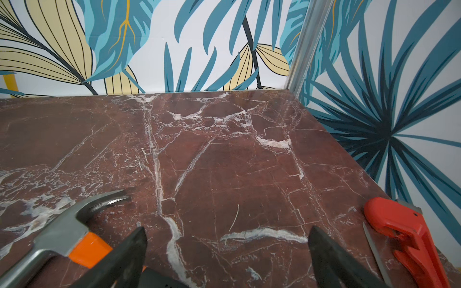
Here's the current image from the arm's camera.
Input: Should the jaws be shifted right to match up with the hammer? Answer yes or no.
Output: No
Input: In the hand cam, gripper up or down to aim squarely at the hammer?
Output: In the picture, down.
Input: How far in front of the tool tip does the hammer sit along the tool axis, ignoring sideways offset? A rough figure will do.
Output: 0.04 metres forward.
